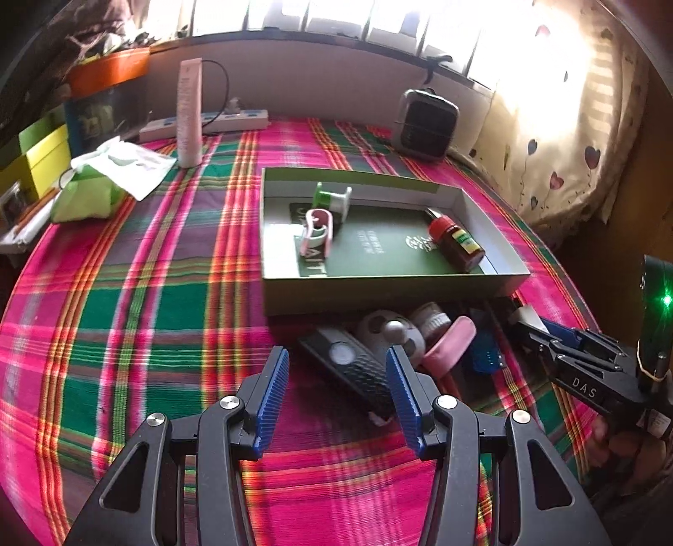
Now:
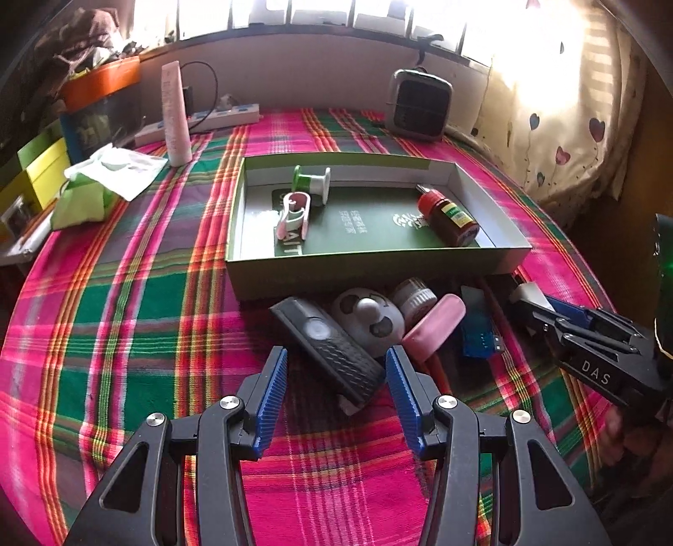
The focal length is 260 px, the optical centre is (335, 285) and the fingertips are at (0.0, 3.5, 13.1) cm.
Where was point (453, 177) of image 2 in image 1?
[458, 202]
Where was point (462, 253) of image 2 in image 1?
[471, 279]
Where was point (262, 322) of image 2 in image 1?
[290, 338]
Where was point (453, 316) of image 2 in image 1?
[465, 336]
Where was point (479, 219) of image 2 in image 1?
[482, 245]
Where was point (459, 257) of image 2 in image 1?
[469, 282]
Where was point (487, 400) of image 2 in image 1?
[491, 410]
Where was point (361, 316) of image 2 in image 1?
[389, 336]
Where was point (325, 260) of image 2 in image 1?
[352, 282]
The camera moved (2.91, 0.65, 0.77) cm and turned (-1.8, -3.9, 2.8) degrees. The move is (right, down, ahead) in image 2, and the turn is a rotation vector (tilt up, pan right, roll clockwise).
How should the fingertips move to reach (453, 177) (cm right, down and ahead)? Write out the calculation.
Match in image 1: (458, 202)
Lens distortion: noticeable, but triangulation still works here
Without the rotation = (458, 202) rotated by (1.8, 3.9, -2.8) degrees = (477, 183)
Shift in x = 477 − 453 = 24 px
Pixels from centre = 477 − 335 = 142 px
Depth = (focal length × move right − pixels from centre × move ahead) / shift = (260 × 2.91 − 142 × 0.77) / 24 = (756.6 − 109.34) / 24 = 647.26 / 24 = 27.0 cm
Right of the camera ≈ 14.2 cm
Down from the camera ≈ -13.0 cm
From the fingertips = (right, down, depth) − fingertips = (14.2, -13.0, 27.0) − (0.0, 3.5, 13.1) = (14.2, -16.5, 13.9) cm
Between the fingers? no
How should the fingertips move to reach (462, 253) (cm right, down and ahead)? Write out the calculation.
Match in image 1: (471, 279)
Lens distortion: too large to triangulate
Depth by eye ≈ 16.2 cm
Right of the camera ≈ 8.7 cm
Down from the camera ≈ -2.2 cm
From the fingertips = (right, down, depth) − fingertips = (8.7, -2.2, 16.2) − (0.0, 3.5, 13.1) = (8.7, -5.7, 3.1) cm
Between the fingers? no
